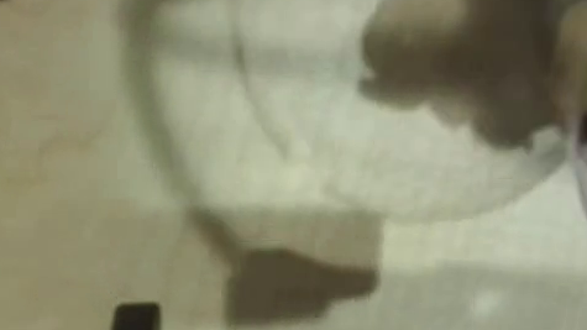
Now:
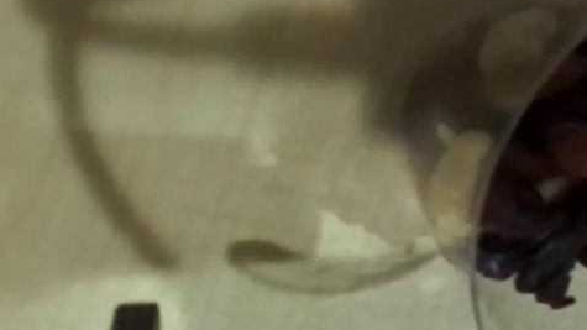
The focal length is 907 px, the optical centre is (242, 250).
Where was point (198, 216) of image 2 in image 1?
[340, 2]
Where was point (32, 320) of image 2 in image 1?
[166, 125]
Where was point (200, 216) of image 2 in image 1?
[342, 2]
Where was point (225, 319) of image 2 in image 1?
[372, 125]
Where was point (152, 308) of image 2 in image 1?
on the gripper
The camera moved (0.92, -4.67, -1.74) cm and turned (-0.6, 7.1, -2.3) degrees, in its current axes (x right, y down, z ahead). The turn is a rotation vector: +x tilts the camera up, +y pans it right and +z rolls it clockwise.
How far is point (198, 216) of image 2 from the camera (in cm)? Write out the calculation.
Same point in image 1: (340, 2)
Lens distortion: small
Without the rotation = (340, 2) rotated by (0.6, -7.1, 2.3) degrees = (237, -5)
Disparity in y = -5 − 216 = -221 px
Pixels from centre = -5 − 250 = -255 px
Depth = (focal length × move down − pixels from centre × move ahead) ÷ disparity = (907 × (-4.67) − (-255) × (-1.74)) ÷ (-221) = (-4235.69 − 443.7) ÷ (-221) = -4679.39 ÷ (-221) = 21.2 cm
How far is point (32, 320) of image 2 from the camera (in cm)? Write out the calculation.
Same point in image 1: (166, 125)
Lens distortion: small
Without the rotation = (166, 125) rotated by (0.6, -7.1, 2.3) degrees = (56, 108)
Disparity in y = 108 − 320 = -212 px
Pixels from centre = 108 − 250 = -142 px
Depth = (focal length × move down − pixels from centre × move ahead) ÷ disparity = (907 × (-4.67) − (-142) × (-1.74)) ÷ (-212) = (-4235.69 − 247.08) ÷ (-212) = -4482.77 ÷ (-212) = 21.1 cm
